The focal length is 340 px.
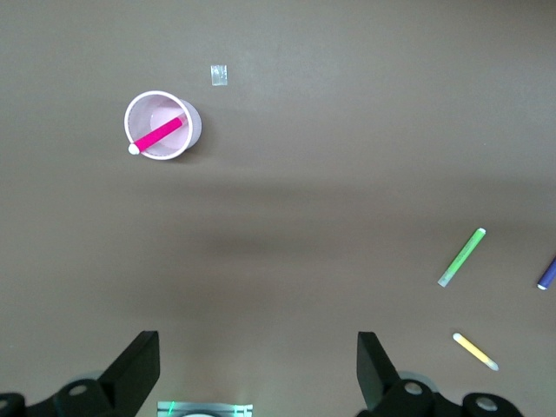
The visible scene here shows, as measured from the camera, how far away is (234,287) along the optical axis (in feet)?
2.086

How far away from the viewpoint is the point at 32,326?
2.090 feet

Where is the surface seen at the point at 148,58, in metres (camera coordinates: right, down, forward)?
(-0.206, -0.239, 0.519)

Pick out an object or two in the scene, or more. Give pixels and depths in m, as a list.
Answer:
- marker [161, 134]: 0.482 m
- cup [193, 130]: 0.502 m

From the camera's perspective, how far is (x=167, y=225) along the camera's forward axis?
0.596 meters

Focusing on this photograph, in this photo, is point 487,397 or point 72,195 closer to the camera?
point 487,397

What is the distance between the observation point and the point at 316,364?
0.694 meters

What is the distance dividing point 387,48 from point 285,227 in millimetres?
338

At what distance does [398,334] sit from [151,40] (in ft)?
2.285

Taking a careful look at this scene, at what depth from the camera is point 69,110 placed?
53.4 centimetres

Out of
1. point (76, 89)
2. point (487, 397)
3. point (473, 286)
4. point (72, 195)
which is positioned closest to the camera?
point (487, 397)

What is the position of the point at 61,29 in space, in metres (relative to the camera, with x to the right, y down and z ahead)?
(-0.330, -0.274, 0.502)

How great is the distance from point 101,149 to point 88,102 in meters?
0.075

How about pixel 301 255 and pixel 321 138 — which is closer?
pixel 321 138

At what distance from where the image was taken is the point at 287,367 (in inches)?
27.24

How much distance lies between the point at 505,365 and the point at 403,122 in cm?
57.5

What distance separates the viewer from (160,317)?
2.119 feet

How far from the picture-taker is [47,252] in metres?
0.598
